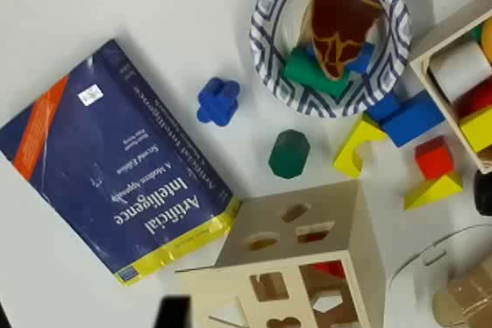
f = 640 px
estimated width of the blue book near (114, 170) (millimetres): 236
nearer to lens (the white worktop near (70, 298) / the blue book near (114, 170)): blue book
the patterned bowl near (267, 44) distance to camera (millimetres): 637
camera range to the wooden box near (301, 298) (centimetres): 65.9
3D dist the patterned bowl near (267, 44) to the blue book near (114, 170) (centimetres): 22.2
